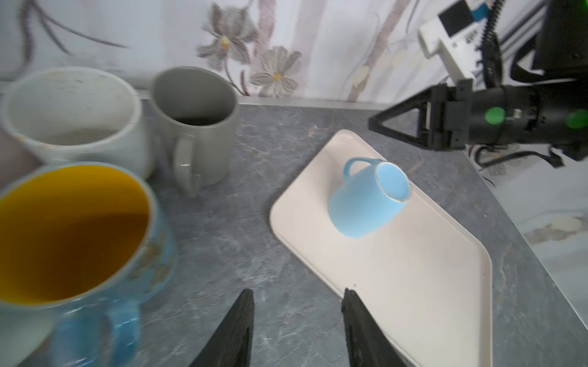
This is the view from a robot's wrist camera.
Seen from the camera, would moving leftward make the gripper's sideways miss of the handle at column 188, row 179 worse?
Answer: No.
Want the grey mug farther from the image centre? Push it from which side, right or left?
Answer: Right.
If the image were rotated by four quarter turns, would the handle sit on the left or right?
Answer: Left.
